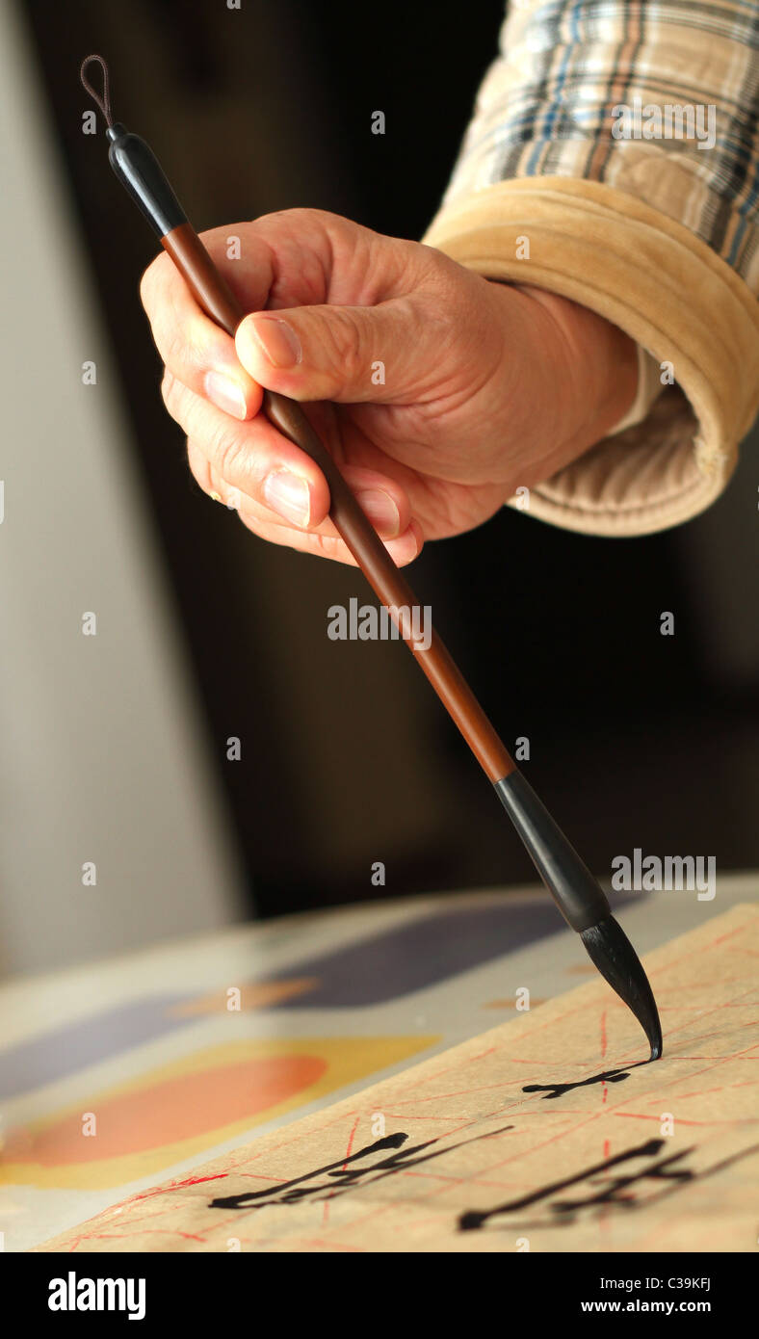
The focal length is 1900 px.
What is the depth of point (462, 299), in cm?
54.2
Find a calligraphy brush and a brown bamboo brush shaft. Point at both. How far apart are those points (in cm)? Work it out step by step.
Calligraphy brush: at (394, 593), depth: about 47.5 cm
Brown bamboo brush shaft: at (347, 513), depth: about 48.8 cm
Gap across the image: about 2.4 cm
Depth gap = 48.8 - 47.5 = 1.3 cm
Straight-line distance = sqrt(gap across the image^2 + depth gap^2) = sqrt(2.4^2 + 1.3^2) = 2.7 cm
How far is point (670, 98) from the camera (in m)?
0.66
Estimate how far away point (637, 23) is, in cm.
66.3
